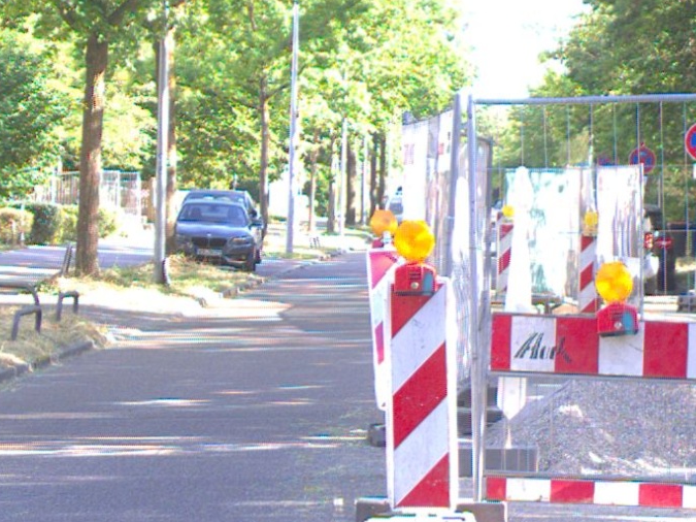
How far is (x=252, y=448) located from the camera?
871 inches

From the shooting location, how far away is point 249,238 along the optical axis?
226 feet

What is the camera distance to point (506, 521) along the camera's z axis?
16097mm

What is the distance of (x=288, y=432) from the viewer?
23821mm

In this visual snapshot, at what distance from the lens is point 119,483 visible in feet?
64.7

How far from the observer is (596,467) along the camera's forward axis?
18927mm

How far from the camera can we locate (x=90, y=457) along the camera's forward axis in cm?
2137

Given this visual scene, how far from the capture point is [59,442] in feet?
75.8

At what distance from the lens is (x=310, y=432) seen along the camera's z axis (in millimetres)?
23804
